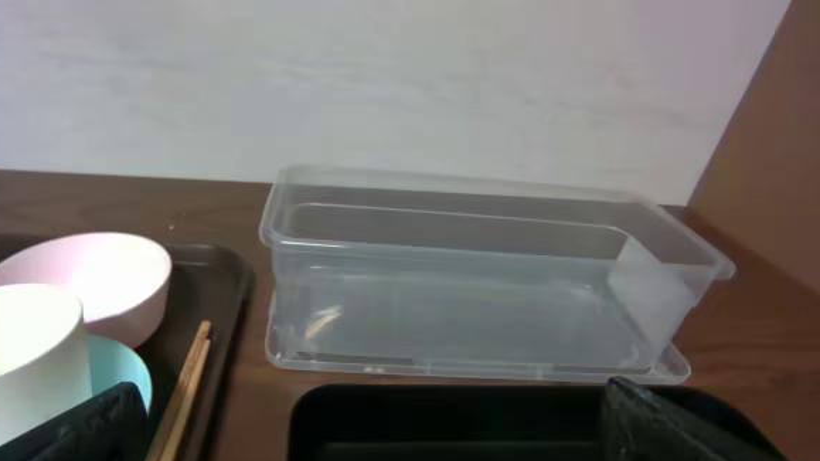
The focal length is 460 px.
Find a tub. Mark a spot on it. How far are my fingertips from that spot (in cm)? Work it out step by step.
Where the fingertips would meet: at (361, 422), depth ≈ 9.5 cm
Tub: at (465, 284), depth ≈ 30.9 cm
Forward = object depth − fingertip depth = 30.9 − 9.5 = 21.4 cm
Right of the fingertips ≈ 6.9 cm
Down from the fingertips ≈ -1.4 cm
Straight-line distance = √(forward² + right² + down²) = √(21.4² + 6.9² + (-1.4)²) = 22.5 cm
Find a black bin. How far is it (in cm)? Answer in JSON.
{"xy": [482, 440], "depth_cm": 28.4}
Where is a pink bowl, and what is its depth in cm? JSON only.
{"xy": [99, 277], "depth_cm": 36.6}
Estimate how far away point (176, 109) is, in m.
0.547
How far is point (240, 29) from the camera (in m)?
0.504
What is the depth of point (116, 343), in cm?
26.5
